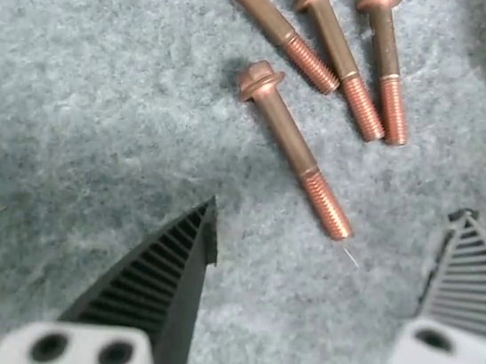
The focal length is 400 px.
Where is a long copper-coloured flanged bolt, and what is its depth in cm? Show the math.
Position in the image: (258, 80)
Edges: (252, 64), (318, 216)
Size in pixels = sqrt((318 - 252)^2 + (216 - 64)^2) = 166 px
Real size ≈ 6.5 cm
Distance = focal length * real size / size in pixels = 400 * 6.5 / 166 = 15.7 cm
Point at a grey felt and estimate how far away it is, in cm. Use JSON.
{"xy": [102, 119], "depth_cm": 14.9}
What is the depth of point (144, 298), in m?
0.090
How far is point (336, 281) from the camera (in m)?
0.154
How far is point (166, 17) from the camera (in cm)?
16.6
